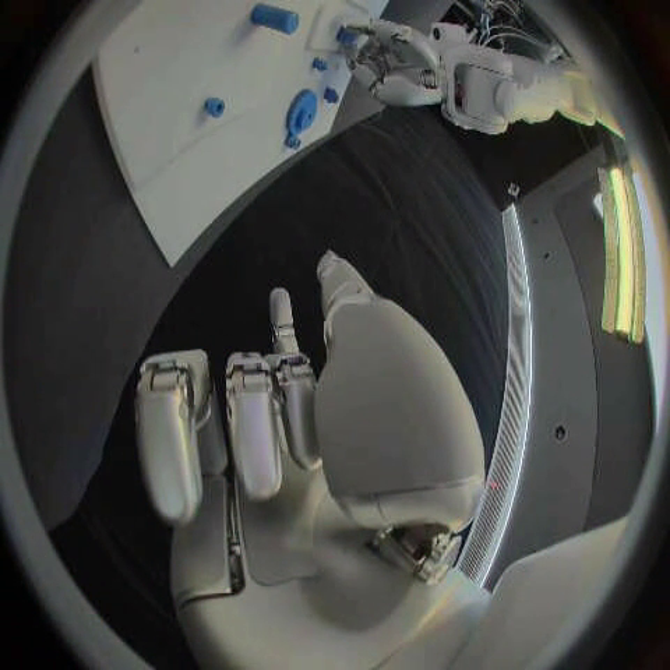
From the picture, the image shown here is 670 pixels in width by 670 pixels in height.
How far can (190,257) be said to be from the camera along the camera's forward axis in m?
0.217

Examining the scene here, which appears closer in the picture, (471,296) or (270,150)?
(270,150)

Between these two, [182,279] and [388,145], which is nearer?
[182,279]

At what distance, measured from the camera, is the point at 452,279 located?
0.895 m

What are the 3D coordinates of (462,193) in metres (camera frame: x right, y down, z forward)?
(1.086, -0.933, 1.137)

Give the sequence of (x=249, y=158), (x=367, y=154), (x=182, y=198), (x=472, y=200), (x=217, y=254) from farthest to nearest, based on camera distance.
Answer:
(x=472, y=200) > (x=367, y=154) > (x=217, y=254) > (x=249, y=158) > (x=182, y=198)

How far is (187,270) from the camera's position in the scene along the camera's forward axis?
0.225 meters

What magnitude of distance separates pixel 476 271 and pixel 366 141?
96.2 centimetres

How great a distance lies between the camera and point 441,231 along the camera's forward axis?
0.935 metres

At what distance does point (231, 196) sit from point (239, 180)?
2.1cm

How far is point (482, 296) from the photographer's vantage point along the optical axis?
3.222ft

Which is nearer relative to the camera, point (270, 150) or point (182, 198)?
point (182, 198)

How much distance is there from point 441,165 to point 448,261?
0.852 meters

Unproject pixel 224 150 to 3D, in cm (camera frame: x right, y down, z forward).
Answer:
(-11.4, -16.0, 14.4)

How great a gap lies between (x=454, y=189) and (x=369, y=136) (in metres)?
0.767

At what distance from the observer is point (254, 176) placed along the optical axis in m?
0.235

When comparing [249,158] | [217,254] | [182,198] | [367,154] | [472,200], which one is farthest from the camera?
[472,200]

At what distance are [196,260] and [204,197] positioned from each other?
0.097m

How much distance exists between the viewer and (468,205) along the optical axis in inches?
44.25

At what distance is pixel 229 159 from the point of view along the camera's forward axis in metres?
0.164

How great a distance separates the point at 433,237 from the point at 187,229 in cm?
109.1

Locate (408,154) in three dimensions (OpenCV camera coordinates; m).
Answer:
(0.543, -1.008, 1.002)

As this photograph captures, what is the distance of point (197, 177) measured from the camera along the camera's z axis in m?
0.137
